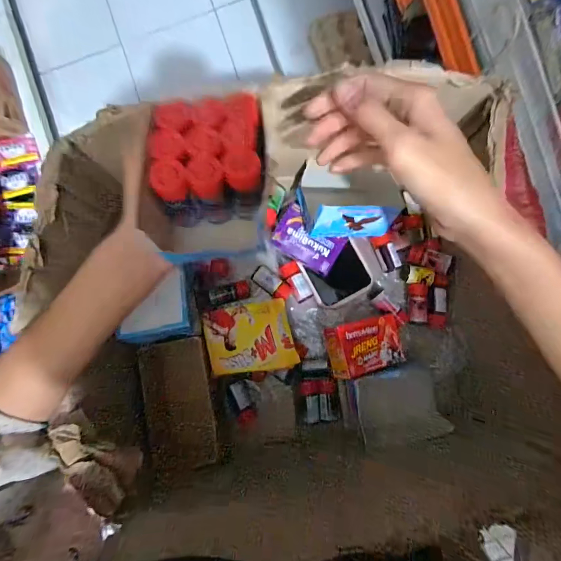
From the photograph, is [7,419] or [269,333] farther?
[269,333]

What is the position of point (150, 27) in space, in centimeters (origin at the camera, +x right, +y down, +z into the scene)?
(-38.9, -76.0, 100.5)

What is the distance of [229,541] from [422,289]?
0.365 metres

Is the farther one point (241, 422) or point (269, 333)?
point (241, 422)

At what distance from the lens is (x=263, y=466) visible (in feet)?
1.283

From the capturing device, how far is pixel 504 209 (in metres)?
0.199

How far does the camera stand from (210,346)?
15.42 inches

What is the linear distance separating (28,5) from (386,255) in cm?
129.9

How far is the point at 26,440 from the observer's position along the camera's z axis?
0.250m

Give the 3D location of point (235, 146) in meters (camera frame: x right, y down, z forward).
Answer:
(-0.030, -0.089, 0.223)

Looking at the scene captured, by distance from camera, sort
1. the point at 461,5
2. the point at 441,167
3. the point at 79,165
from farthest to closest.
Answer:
the point at 461,5
the point at 79,165
the point at 441,167

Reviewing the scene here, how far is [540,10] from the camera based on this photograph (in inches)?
12.04

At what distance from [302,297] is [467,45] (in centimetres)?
32.8

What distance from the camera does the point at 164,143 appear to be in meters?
0.225

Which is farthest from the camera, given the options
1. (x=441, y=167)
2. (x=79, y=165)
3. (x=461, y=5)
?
(x=461, y=5)

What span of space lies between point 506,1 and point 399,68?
0.465ft

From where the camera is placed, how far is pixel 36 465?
0.249 metres

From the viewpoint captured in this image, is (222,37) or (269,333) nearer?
(269,333)

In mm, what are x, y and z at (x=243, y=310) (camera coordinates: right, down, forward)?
(-41, 34, 370)

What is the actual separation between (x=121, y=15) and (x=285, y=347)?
119.1 centimetres

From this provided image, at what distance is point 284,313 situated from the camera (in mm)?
364

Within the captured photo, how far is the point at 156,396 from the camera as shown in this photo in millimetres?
339
